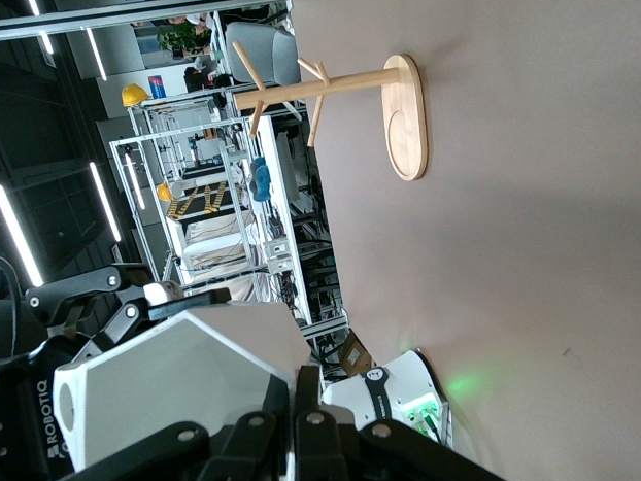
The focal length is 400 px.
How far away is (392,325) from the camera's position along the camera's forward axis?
1.146 m

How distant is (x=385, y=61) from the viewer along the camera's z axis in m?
0.767

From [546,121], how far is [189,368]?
437 mm

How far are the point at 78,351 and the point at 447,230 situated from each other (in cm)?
58.4

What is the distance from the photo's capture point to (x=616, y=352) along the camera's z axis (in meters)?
0.418

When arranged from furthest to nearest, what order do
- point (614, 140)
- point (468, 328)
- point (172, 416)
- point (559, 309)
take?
1. point (468, 328)
2. point (559, 309)
3. point (614, 140)
4. point (172, 416)

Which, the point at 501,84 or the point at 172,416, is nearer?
the point at 172,416

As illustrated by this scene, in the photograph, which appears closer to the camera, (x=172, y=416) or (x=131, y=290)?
(x=172, y=416)

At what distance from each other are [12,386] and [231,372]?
17.6cm

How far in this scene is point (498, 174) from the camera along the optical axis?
533 mm

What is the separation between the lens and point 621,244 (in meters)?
0.381

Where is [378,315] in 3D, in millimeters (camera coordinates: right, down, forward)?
(182, 236, 1247)

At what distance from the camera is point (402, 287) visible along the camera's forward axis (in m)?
0.986

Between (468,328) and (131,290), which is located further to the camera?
(468,328)

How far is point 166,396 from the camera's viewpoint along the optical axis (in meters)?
0.189

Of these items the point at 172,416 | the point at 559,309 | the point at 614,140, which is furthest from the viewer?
the point at 559,309

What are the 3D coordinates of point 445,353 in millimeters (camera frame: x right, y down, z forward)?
(265, 240, 839)

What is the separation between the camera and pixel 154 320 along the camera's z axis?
256 mm

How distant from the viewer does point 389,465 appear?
102mm

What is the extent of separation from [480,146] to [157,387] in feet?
1.688

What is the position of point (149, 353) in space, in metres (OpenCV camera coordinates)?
(-0.077, 0.051, 0.178)

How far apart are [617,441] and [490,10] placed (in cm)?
52.1

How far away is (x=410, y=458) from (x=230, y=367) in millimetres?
128
